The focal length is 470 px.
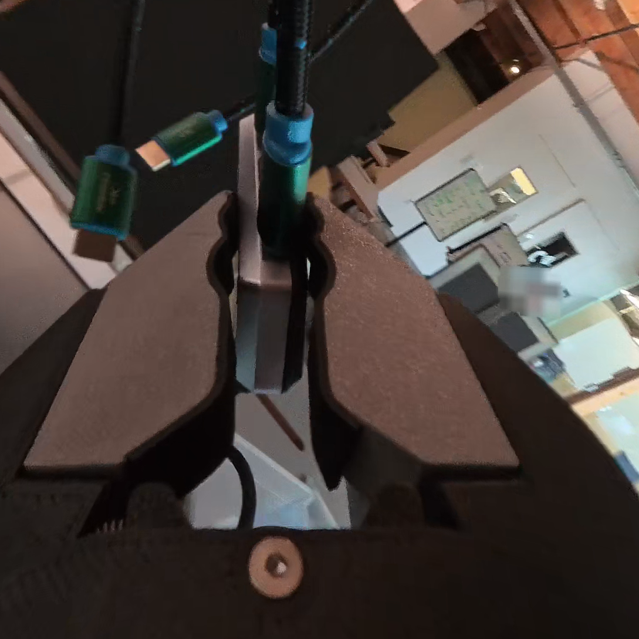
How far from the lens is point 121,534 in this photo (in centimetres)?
5.5

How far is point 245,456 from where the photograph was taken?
0.444m

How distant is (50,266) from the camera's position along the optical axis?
46.0 cm

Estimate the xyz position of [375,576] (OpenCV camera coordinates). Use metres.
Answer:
(0.005, 0.026, 0.055)

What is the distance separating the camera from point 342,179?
7.640 feet

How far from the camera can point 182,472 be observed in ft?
0.239

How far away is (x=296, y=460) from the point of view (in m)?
0.688

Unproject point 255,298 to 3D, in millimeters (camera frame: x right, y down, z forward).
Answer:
(-16, -6, 111)

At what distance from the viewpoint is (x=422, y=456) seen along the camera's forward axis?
2.77 inches

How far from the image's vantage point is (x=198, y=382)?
76mm

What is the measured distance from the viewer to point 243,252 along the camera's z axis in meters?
0.116
